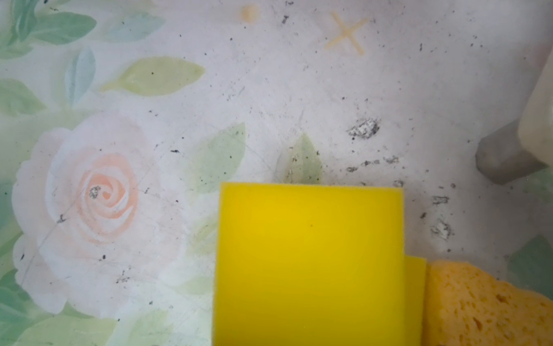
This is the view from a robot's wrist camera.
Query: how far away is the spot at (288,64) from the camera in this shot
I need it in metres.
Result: About 0.180 metres.
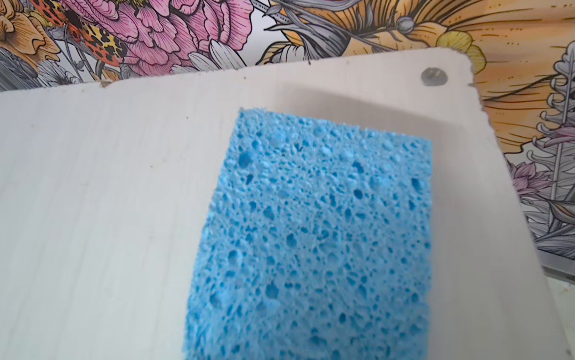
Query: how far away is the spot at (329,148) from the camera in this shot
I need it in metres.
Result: About 0.117 metres.
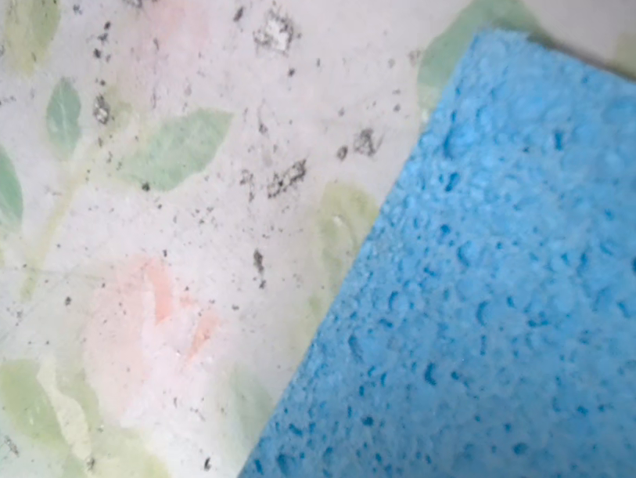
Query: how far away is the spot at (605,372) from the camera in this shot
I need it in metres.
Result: About 0.105 metres.
